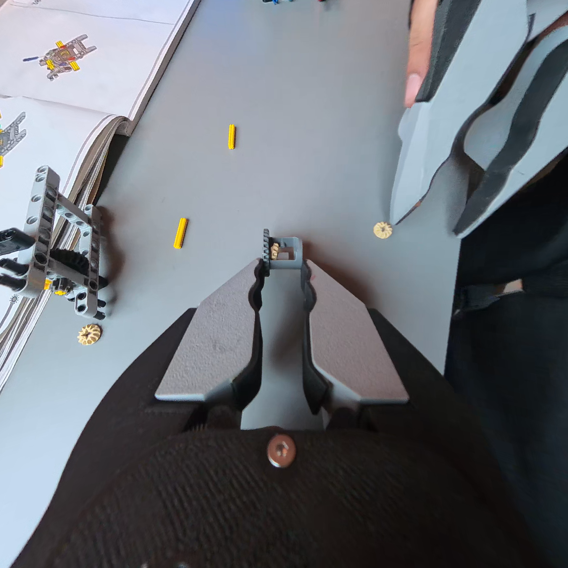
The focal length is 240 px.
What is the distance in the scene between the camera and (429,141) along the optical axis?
0.12 meters

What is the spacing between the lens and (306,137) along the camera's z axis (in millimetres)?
200

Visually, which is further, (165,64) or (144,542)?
(165,64)

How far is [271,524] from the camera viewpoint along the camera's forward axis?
41 mm

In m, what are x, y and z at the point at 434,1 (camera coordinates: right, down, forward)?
(0.069, -0.129, 0.108)

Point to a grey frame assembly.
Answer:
[60,245]

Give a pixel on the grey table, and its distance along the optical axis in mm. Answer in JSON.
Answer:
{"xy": [307, 122], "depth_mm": 205}

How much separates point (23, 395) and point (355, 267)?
21.8cm

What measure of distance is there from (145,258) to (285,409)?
0.451ft

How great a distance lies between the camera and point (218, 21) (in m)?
0.24

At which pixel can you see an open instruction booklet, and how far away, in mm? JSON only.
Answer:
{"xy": [77, 45], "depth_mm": 227}

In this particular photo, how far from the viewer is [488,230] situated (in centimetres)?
16.3

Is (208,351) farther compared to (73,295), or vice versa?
(73,295)

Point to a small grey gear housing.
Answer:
(285, 251)

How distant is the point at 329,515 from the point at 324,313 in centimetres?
5.8

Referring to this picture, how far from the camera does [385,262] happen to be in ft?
0.55

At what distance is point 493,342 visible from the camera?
0.516 feet

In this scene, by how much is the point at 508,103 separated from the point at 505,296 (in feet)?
0.36

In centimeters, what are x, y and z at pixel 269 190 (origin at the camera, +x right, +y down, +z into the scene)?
(-1.1, -7.3, 18.4)

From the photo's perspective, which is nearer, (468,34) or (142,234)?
(468,34)

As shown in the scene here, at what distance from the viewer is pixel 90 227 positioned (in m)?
0.16
